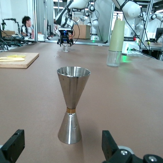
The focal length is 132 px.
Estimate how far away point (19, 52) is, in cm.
100.7
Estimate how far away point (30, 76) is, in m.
0.505
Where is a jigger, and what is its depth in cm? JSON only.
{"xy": [71, 104], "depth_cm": 19.8}
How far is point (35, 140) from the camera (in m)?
0.211
